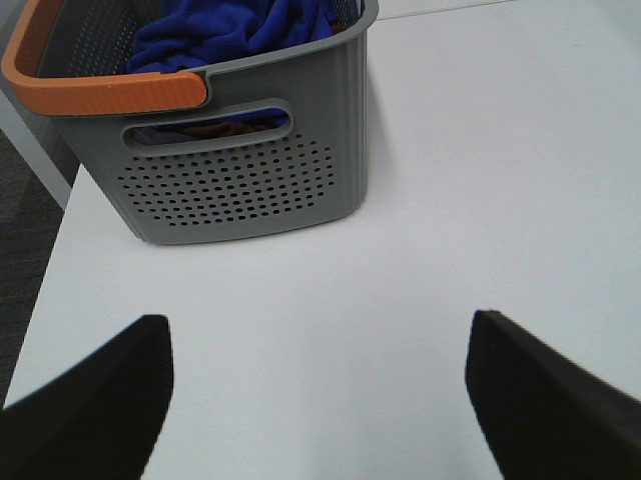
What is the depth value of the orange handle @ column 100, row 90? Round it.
12 in
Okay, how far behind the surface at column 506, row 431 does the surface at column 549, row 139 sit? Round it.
16 in
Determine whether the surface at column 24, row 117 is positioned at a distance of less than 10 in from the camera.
No
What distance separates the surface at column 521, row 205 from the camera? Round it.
18 in
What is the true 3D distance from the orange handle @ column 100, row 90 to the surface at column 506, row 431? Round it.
12 in
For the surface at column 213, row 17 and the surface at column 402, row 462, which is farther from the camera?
The surface at column 213, row 17
